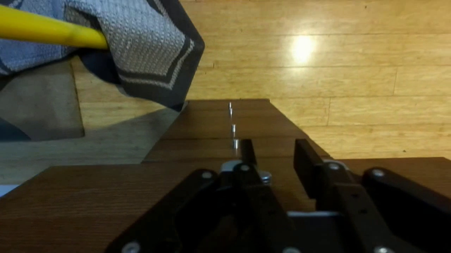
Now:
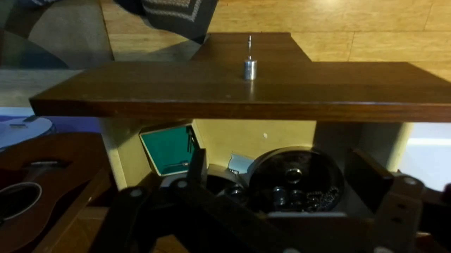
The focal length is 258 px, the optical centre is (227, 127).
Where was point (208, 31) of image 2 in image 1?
[187, 99]
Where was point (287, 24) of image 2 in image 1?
[265, 91]
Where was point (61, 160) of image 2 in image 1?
out of view
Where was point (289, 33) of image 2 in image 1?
[267, 99]
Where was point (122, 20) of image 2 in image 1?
[95, 89]
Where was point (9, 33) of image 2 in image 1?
out of view
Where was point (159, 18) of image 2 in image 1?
[135, 87]
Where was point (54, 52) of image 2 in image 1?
[16, 122]
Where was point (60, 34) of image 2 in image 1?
[25, 103]
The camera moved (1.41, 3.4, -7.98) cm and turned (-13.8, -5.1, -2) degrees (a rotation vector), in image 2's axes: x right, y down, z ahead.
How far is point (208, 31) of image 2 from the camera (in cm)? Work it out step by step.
Same point in image 1: (187, 99)
Lens distortion: small
With the camera's turn undone = (187, 99) rotated by (13.8, 5.1, 2) degrees = (211, 33)
Parallax in x = 211 - 208 = 3 px, too small to triangulate
Depth by eye: about 120.0 cm
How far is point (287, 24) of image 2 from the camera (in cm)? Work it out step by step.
Same point in image 1: (265, 91)
Lens distortion: small
With the camera's turn undone = (265, 91) rotated by (13.8, 5.1, 2) degrees = (295, 25)
Parallax in x = 295 - 287 = 8 px, too small to triangulate
Depth by eye: about 115.2 cm
